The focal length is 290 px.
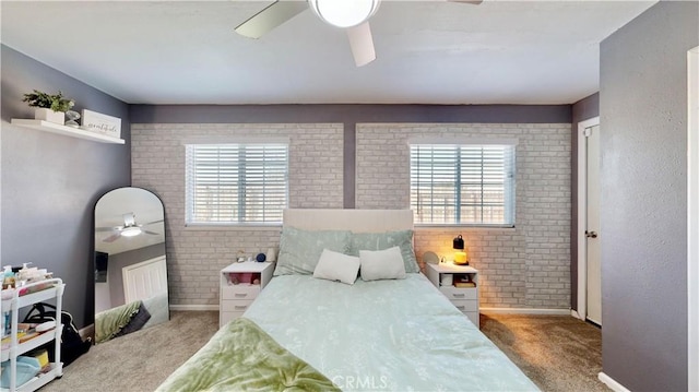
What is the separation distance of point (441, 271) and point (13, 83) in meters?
3.96

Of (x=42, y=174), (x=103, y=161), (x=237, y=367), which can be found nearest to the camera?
(x=237, y=367)

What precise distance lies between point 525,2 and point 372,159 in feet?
6.83

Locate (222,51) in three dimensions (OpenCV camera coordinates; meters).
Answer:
(-0.98, -1.11, 2.22)

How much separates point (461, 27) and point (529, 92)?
1.65 m

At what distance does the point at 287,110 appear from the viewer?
350 cm

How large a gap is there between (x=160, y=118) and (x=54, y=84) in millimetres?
997

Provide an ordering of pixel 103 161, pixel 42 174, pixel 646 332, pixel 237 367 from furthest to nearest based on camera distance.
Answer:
pixel 103 161 → pixel 42 174 → pixel 646 332 → pixel 237 367

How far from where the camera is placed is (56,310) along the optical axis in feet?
7.38

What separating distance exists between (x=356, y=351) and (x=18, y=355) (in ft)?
7.63

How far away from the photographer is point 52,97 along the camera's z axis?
2.30 m

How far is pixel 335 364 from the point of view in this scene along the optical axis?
1351 mm

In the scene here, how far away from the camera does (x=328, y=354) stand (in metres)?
1.44

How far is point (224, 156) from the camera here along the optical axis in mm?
3572

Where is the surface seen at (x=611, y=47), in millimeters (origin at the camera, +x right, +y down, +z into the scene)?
(1817, -1032, 1998)

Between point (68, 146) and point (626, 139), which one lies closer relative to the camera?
point (626, 139)

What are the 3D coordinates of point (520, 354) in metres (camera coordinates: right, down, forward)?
(1.50, 1.39, 2.53)

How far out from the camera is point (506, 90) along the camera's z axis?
9.86 feet

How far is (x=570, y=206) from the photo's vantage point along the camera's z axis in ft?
11.2

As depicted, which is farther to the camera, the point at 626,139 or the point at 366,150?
the point at 366,150

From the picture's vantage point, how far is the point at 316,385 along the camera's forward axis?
3.77 ft

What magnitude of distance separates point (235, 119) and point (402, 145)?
2058 mm

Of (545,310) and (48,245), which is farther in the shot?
(545,310)
